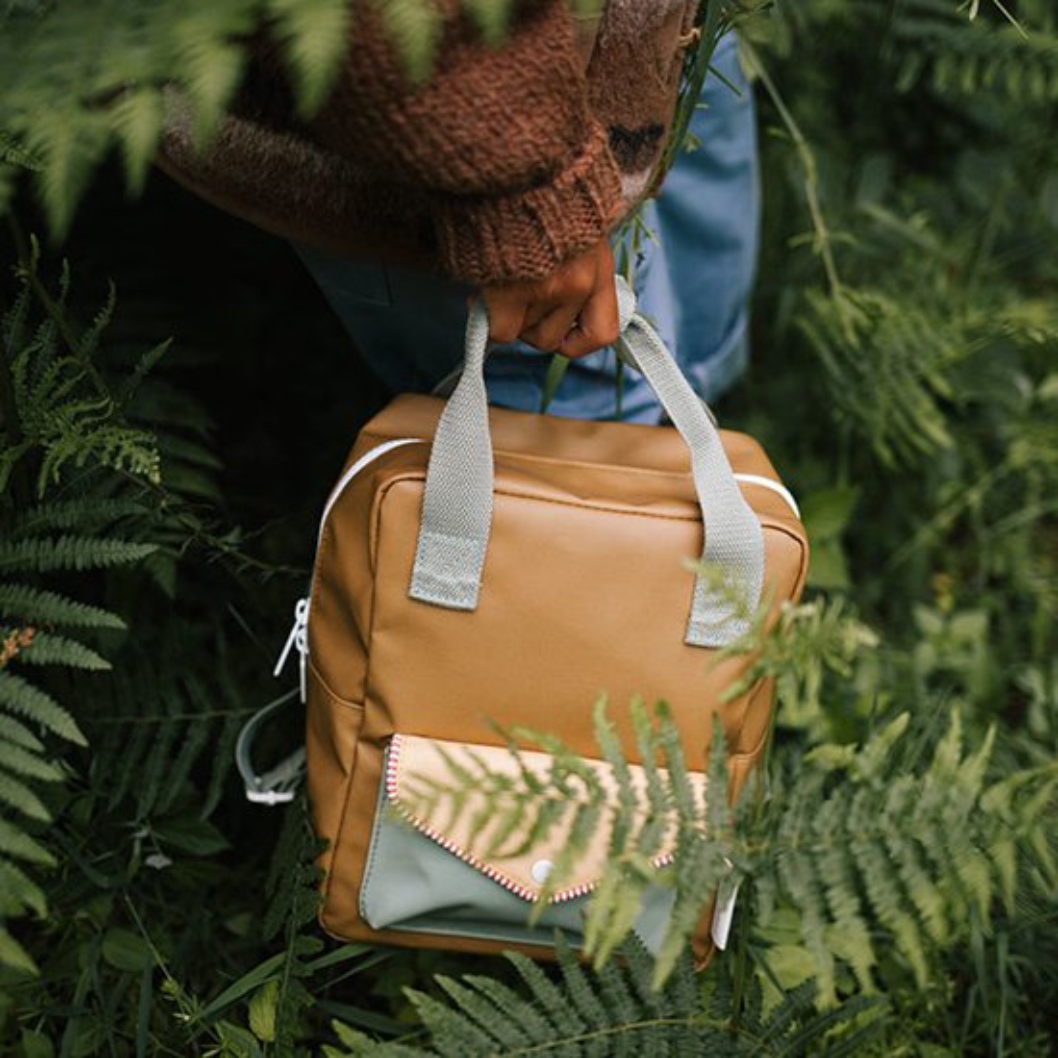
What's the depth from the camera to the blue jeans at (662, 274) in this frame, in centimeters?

123.2cm

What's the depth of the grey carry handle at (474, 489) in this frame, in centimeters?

103.1cm

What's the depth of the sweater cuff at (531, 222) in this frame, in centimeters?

94.4cm

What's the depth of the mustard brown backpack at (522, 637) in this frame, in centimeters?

105.1cm

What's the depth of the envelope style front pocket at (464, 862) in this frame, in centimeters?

107.4cm

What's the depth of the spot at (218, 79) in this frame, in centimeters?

79.1cm

